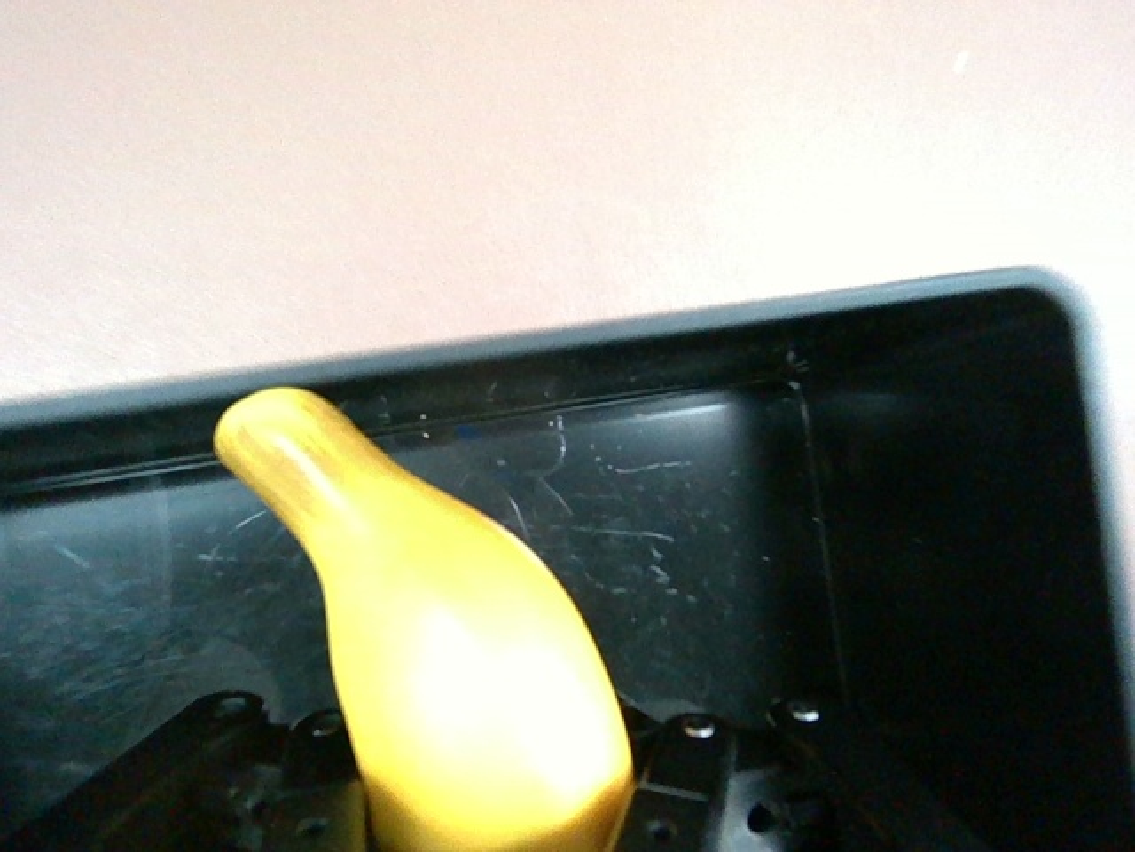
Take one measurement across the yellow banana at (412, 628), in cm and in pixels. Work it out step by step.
Physical span ≈ 3.8 cm
Opposite edges: (332, 662), (550, 572)
Span in the image = sqrt((550 - 332)^2 + (662 - 572)^2) = 236 px
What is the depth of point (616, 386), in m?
0.204
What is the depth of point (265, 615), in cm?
19.8
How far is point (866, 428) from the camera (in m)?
0.203
